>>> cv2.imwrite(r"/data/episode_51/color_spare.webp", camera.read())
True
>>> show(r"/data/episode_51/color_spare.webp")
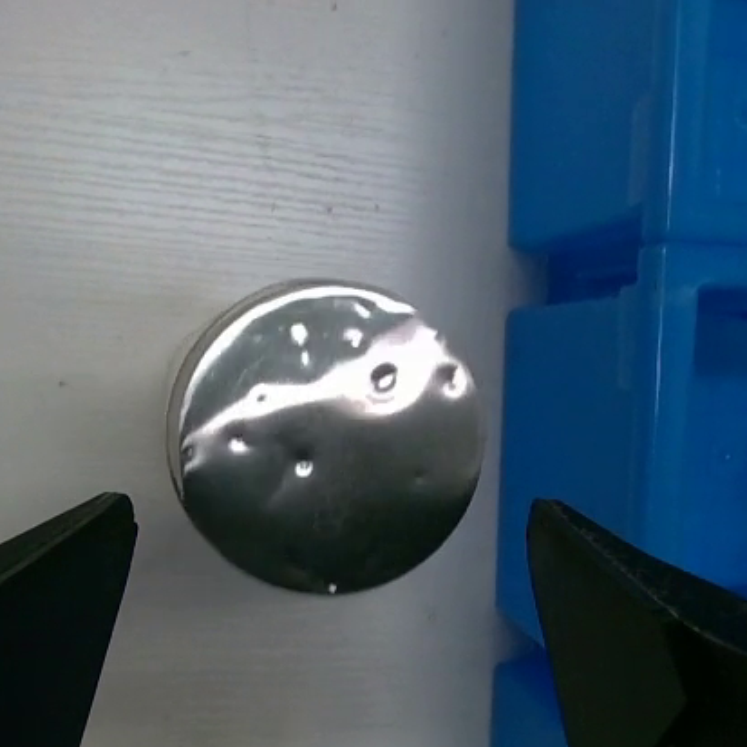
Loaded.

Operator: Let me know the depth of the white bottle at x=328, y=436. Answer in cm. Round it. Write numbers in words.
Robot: thirteen centimetres
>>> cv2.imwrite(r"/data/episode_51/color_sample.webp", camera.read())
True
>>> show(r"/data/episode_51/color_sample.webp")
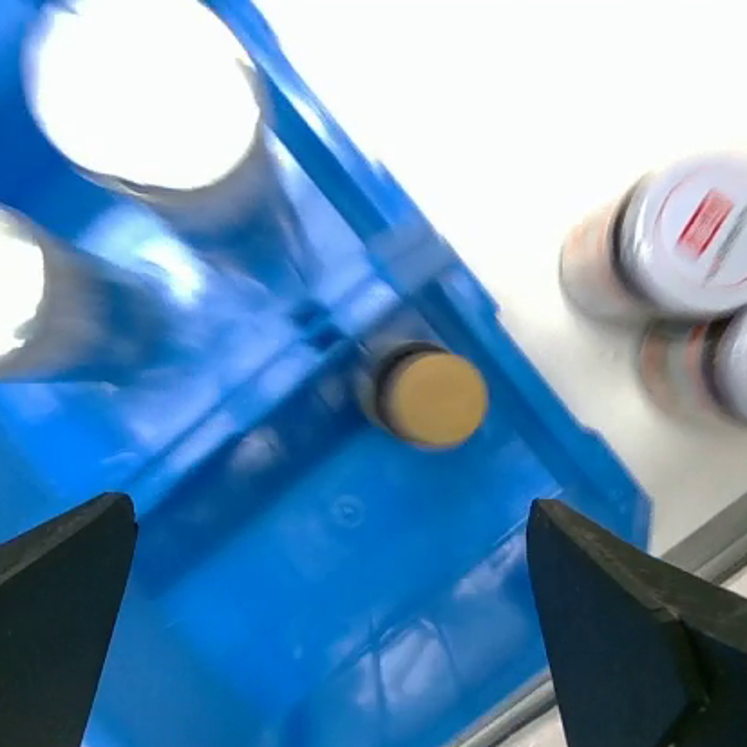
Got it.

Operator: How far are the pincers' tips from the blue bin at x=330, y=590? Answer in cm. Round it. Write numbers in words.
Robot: twenty-four centimetres
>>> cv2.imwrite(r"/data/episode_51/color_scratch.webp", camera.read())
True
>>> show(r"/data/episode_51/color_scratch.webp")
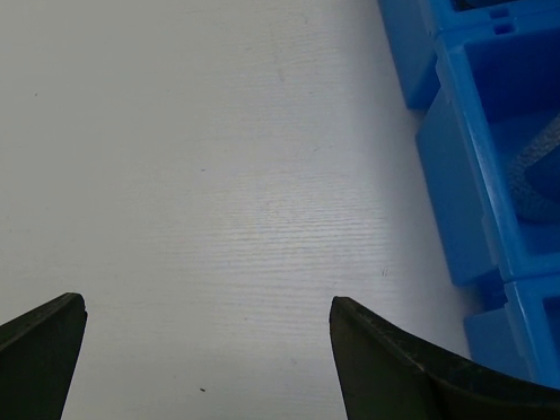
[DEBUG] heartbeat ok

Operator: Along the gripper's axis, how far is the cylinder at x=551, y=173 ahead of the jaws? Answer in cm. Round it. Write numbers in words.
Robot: fourteen centimetres
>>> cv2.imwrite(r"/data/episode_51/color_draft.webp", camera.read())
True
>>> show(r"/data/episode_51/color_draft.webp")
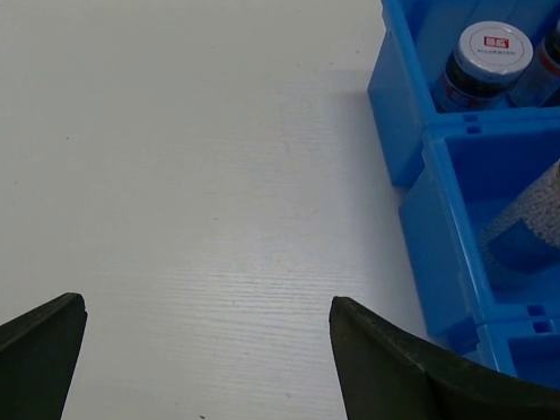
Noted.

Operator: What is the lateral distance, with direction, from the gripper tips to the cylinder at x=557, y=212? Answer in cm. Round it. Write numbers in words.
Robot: twenty-three centimetres to the right
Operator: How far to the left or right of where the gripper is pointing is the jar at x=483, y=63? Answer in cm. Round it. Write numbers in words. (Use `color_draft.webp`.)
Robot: twenty-three centimetres to the right
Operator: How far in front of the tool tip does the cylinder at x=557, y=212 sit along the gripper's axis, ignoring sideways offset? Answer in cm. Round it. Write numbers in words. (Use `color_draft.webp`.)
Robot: thirteen centimetres
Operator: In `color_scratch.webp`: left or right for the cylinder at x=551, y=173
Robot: right
